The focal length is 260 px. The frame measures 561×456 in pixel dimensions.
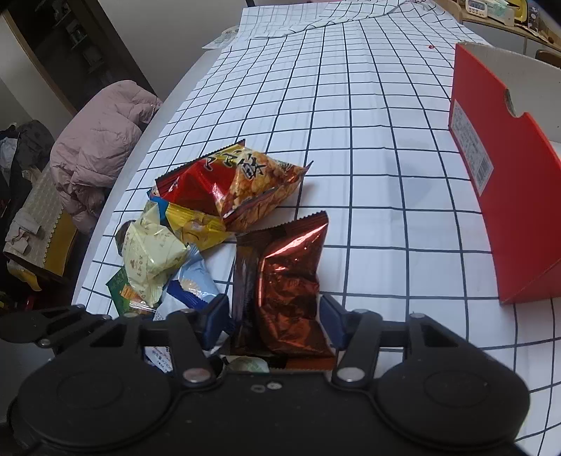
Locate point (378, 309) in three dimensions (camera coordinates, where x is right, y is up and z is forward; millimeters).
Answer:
(73, -50, 171)

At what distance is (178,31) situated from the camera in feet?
2.610

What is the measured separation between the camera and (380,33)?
1.366ft

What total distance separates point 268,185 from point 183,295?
0.104 m

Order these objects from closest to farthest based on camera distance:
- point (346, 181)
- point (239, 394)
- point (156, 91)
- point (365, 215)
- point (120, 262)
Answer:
point (239, 394), point (365, 215), point (346, 181), point (120, 262), point (156, 91)

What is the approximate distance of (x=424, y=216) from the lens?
0.639ft

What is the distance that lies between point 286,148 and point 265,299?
201 mm

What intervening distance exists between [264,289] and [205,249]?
0.409 ft

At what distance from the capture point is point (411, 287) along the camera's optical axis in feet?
0.563

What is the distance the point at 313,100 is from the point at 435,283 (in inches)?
10.97

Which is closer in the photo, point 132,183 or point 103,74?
point 132,183

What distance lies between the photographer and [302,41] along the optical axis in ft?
1.541

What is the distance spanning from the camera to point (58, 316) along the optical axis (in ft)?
0.434

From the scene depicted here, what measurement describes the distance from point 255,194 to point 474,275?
181mm

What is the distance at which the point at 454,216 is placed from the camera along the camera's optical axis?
18.6 centimetres

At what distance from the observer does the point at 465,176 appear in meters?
0.199

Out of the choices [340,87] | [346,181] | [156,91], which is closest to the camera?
[346,181]

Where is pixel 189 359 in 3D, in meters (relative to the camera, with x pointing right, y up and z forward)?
(-0.023, -0.032, 0.063)

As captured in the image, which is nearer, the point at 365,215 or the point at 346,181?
the point at 365,215

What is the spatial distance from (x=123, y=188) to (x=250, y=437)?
406 millimetres

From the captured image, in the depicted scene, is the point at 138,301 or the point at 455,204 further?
the point at 138,301

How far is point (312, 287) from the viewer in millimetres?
138

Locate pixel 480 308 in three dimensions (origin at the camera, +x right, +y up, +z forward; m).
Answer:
(0.152, -0.051, 0.144)
